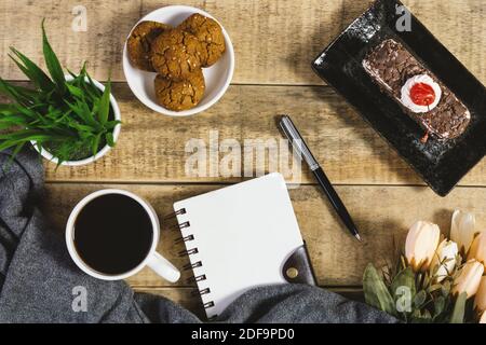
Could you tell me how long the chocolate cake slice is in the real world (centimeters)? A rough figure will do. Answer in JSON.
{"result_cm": 12}
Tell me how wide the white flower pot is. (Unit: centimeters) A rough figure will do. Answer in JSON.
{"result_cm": 8}
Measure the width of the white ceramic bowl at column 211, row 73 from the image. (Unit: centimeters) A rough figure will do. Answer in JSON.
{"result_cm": 11}
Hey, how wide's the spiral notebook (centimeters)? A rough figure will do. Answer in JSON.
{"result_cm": 12}
